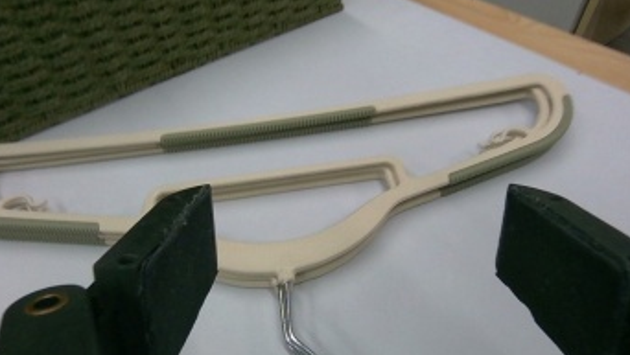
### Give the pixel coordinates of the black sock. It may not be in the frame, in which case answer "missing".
missing

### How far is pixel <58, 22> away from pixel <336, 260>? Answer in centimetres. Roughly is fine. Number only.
25

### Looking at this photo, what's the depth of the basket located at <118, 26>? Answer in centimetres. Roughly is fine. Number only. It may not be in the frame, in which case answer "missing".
30

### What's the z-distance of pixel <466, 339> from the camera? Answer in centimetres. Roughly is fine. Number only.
18

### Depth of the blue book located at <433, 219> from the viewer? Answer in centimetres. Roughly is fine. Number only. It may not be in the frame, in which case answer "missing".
missing

